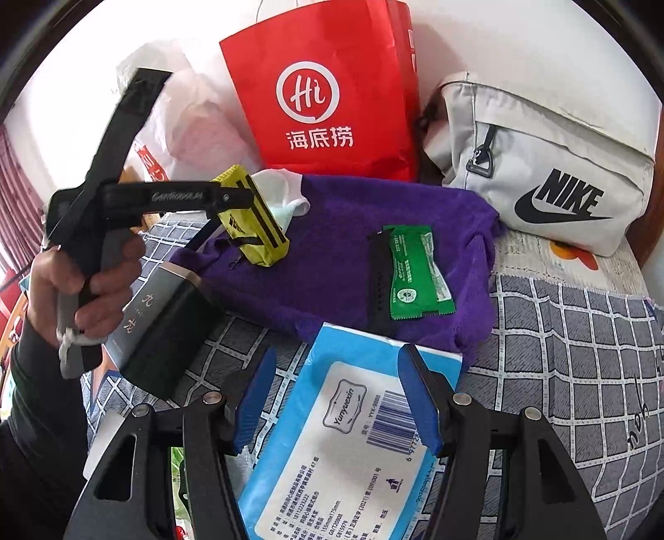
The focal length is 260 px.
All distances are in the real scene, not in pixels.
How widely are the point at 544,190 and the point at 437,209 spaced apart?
0.436 feet

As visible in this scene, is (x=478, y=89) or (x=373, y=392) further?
(x=478, y=89)

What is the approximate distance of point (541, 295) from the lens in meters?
0.194

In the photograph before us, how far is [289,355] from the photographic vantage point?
0.209 metres

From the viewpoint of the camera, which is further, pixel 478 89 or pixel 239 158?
pixel 239 158

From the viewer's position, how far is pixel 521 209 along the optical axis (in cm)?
22.7

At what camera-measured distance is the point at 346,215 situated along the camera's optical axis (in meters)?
0.311

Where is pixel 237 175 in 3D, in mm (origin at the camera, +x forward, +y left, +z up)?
(209, 92, 99)

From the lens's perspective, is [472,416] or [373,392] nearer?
[472,416]

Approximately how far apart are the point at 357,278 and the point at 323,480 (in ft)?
0.589

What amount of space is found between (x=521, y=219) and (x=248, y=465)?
36.4 cm

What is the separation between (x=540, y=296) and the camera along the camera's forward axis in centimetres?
19.3

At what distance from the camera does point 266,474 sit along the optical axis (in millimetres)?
103

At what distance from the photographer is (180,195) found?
13.4 centimetres

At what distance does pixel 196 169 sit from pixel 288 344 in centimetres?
30.2

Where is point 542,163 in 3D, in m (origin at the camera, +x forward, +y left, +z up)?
(0.183, -0.217, 0.126)

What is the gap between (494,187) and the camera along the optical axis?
23.3cm

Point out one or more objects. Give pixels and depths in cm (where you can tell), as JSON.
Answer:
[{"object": "black box", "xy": [166, 332], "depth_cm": 18.5}, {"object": "checked bedsheet", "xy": [581, 374]}, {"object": "grey Nike bag", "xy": [540, 166], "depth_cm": 18.6}, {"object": "red Haidilao bag", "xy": [328, 96], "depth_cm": 23.9}, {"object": "black strip", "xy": [379, 278], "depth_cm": 23.6}, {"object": "blue wipes pack", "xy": [332, 449], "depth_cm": 10.8}]
